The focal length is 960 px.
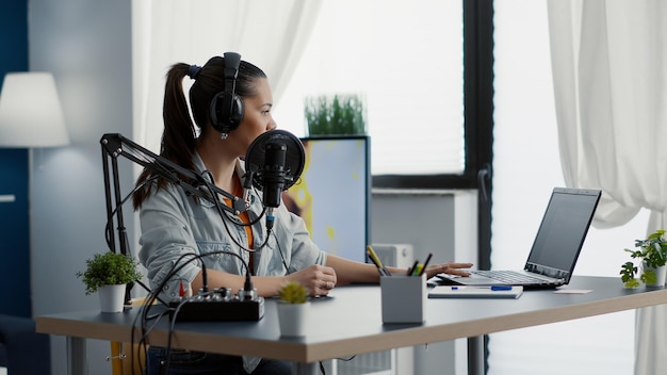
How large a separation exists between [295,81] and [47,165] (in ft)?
4.60

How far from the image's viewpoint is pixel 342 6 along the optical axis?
4004 millimetres

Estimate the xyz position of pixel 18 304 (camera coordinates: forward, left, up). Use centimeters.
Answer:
(471, 154, -57)

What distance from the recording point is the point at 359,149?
3.34 m

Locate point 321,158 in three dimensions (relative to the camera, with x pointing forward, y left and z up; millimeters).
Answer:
(3393, 43, 103)

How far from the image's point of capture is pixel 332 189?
11.1ft

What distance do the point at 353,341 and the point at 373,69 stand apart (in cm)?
254

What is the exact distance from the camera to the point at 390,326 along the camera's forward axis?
1.63 metres

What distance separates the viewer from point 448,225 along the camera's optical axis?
142 inches

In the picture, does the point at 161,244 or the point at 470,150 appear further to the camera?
the point at 470,150

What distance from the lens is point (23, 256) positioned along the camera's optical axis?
473cm

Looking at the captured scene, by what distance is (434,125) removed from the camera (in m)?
3.80

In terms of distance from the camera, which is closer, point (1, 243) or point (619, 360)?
point (619, 360)

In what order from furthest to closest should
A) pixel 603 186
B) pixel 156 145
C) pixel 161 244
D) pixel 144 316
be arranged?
pixel 156 145, pixel 603 186, pixel 161 244, pixel 144 316

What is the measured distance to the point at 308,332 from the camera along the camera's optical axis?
1.57 meters

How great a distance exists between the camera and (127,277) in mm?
1892

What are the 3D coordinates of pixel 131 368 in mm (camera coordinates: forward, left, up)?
(2221, 465, -416)

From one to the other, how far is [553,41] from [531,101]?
0.33 m

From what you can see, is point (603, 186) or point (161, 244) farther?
point (603, 186)

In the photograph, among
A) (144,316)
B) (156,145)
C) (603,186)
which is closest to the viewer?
(144,316)

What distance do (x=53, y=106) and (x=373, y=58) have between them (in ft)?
5.00

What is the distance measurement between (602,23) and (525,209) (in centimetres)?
76

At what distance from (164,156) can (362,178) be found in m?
1.18
